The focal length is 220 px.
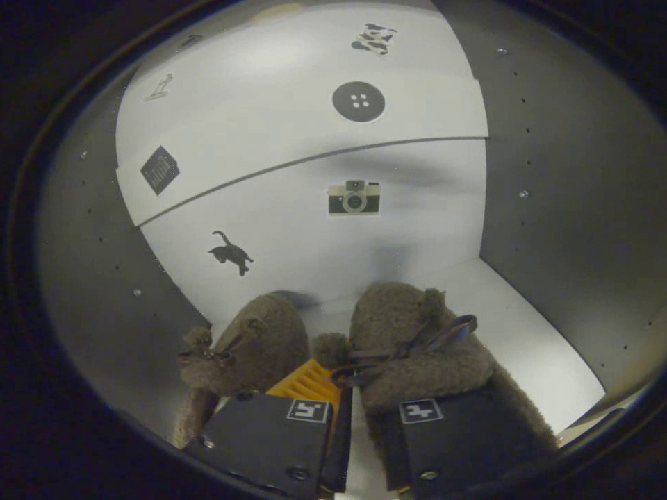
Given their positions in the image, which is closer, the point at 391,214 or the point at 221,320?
the point at 391,214

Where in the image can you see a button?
(358, 102)

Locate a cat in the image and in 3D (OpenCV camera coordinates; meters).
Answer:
(231, 253), at (-0.096, 0.003, 0.193)

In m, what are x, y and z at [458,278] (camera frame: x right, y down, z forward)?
(0.128, 0.035, 0.204)

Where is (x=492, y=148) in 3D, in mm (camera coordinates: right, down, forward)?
(142, -110, 147)

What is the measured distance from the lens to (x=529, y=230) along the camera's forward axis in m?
0.133

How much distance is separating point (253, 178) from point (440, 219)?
170 millimetres

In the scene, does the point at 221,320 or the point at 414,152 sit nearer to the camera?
the point at 414,152

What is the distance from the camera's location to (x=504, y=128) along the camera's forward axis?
11.9 cm

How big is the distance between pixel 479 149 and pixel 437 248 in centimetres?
12.5

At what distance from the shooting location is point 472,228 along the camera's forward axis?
0.658 feet

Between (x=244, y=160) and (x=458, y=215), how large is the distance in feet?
0.660

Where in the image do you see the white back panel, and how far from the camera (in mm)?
(304, 230), 189 mm

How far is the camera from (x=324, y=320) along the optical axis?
0.694 feet

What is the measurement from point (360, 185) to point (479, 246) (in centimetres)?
15.9

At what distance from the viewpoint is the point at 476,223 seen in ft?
0.651

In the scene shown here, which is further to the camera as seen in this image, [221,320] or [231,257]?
[221,320]

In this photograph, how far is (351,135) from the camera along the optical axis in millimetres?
149

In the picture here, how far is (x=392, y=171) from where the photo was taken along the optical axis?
0.547ft

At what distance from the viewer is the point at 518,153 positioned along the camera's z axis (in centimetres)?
11.7
